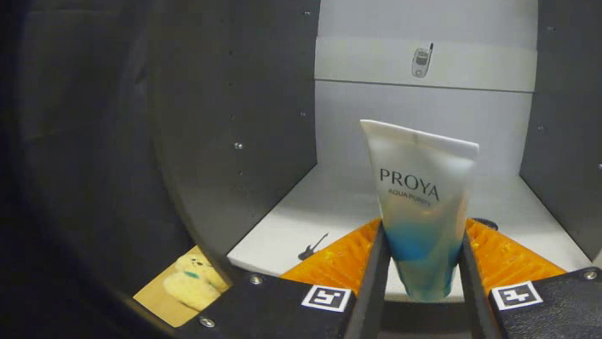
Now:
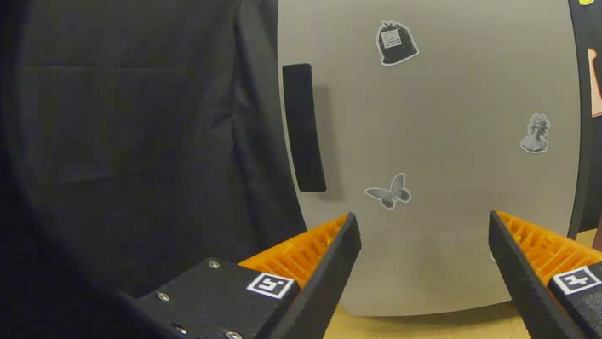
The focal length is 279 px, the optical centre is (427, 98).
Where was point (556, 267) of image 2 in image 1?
on the gripper
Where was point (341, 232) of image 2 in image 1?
on the gripper
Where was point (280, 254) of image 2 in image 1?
on the gripper
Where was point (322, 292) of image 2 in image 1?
on the gripper
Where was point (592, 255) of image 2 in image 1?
on the gripper
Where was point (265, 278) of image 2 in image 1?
on the gripper
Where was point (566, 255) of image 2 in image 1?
on the gripper
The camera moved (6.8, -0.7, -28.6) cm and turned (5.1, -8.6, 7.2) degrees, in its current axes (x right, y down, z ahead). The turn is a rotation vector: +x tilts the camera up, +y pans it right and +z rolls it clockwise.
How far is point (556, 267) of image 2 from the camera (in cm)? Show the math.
In image 1: it moves with the camera, so can't triangulate
Estimated depth: about 8.2 cm
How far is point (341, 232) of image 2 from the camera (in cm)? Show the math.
In image 1: it moves with the camera, so can't triangulate
Estimated depth: about 12.1 cm
